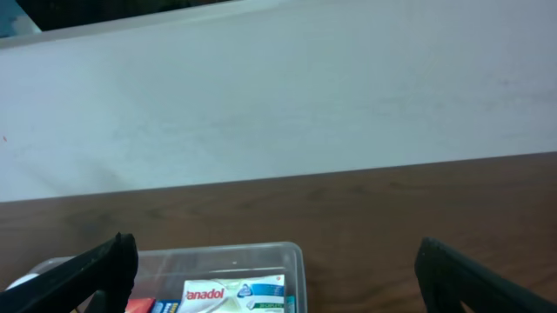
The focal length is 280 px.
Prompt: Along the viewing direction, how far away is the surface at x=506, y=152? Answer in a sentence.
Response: The camera is separated from the surface at x=506, y=152 by 23.5 inches.

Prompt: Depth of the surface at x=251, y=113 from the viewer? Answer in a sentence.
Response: Looking through the camera, the surface at x=251, y=113 is about 22.9 inches away.

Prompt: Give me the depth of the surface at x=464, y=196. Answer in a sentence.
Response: The estimated depth of the surface at x=464, y=196 from the camera is 19.6 inches.

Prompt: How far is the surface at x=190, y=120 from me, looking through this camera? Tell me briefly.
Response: The scene depth at the surface at x=190, y=120 is 23.4 inches.

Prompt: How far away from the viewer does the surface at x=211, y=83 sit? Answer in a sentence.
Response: Relative to the camera, the surface at x=211, y=83 sits at a depth of 22.1 inches.

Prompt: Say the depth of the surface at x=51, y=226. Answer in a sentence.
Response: From the lens, the surface at x=51, y=226 is about 23.3 inches away.

